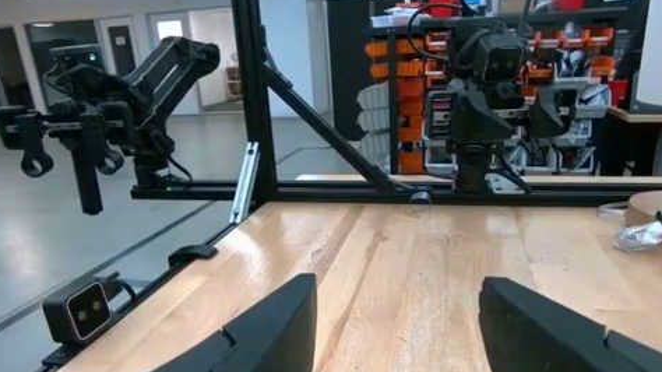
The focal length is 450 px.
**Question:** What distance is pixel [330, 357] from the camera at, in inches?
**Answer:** ~15.2 in

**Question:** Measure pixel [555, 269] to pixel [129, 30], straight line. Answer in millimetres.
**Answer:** ~5443 mm

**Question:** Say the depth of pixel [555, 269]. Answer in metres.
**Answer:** ~0.508 m

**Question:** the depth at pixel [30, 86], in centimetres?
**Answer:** ~517.1 cm

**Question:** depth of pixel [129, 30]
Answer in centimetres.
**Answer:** ~505.0 cm

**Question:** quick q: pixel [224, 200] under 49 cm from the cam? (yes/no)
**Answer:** no

